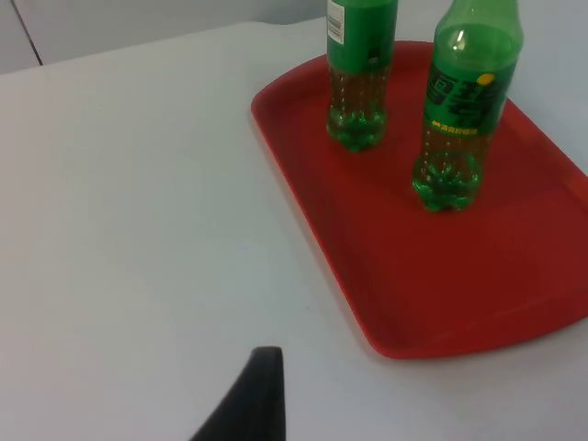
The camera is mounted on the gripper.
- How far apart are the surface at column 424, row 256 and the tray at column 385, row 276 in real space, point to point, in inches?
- 1.6 inches
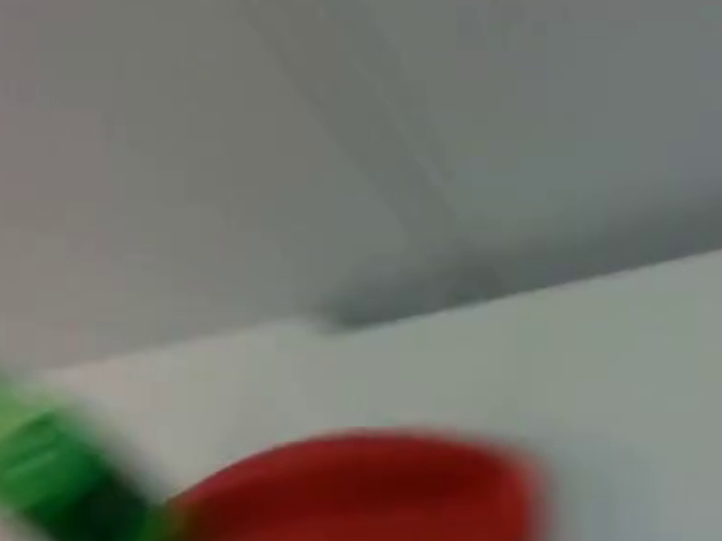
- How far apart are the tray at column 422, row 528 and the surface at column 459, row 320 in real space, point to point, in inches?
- 6.5 inches
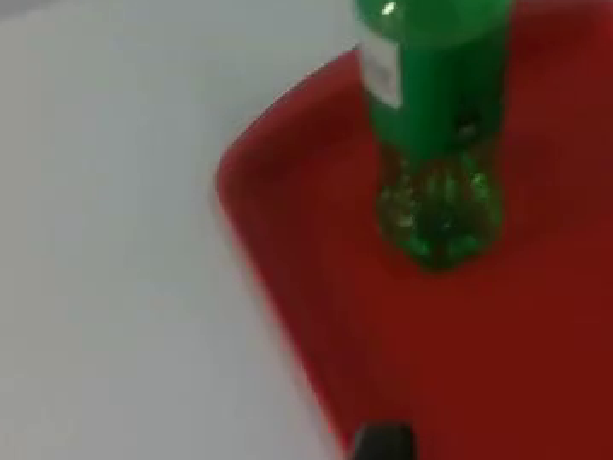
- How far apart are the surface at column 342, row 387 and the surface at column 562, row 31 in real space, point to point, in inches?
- 9.5 inches
